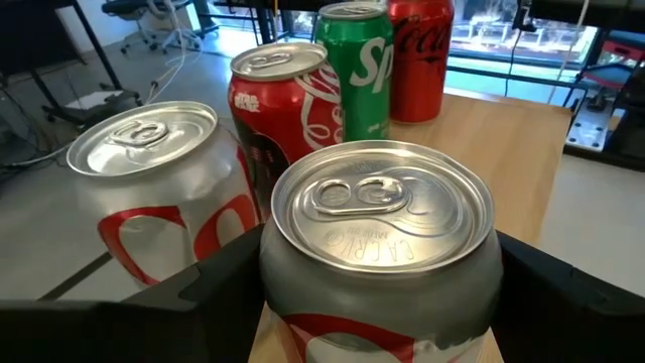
**Question:** How far away does the silver Diet Coke can near x=380, y=251 sit from the point where this was shot? Reply in plain English.
**Answer:** I'd estimate 6.6 centimetres.

**Question:** Distance between the spot at x=367, y=244 and the silver Diet Coke can near x=380, y=251 please
Reply in plain English.
**Answer:** Estimated: 0.3 centimetres.

**Question:** At what distance from the camera does the spot at x=138, y=33 appear? Reply in plain English.
**Answer:** Approximately 417.0 centimetres.

